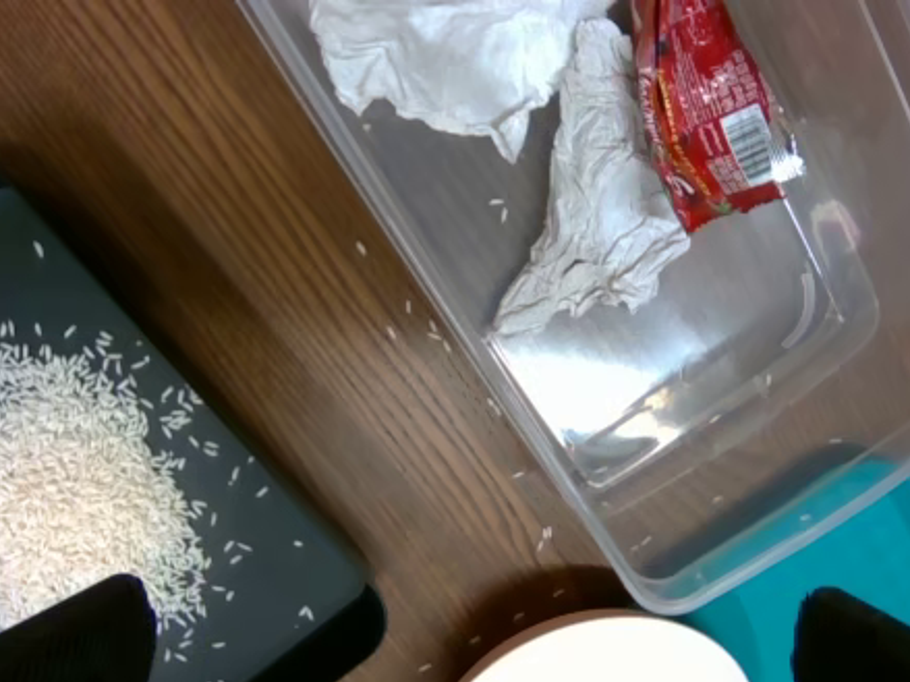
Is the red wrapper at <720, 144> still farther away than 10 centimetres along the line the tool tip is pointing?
yes
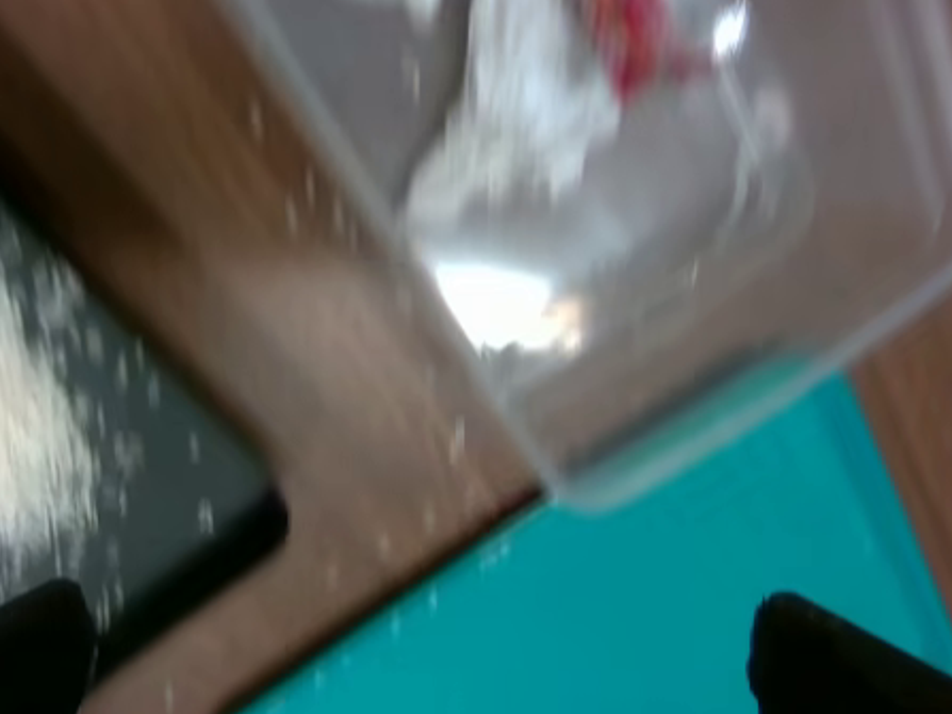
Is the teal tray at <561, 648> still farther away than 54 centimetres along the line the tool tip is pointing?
no
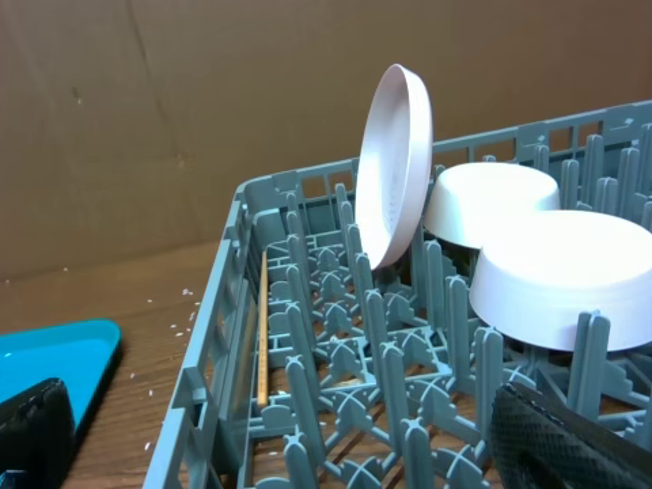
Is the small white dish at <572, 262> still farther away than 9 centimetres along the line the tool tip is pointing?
yes
